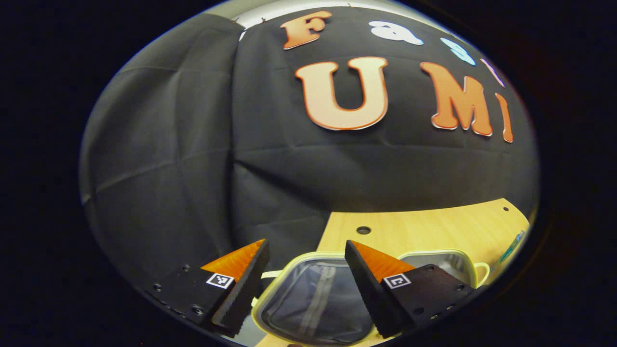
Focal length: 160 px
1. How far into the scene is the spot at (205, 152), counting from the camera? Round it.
Estimated at 20in.
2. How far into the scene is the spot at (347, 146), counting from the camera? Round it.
Estimated at 20in.
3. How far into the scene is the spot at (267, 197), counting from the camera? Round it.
Estimated at 25in.
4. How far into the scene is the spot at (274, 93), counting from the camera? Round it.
Estimated at 19in.
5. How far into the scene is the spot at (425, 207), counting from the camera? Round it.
Estimated at 20in.
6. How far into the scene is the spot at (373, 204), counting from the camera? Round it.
Estimated at 23in.
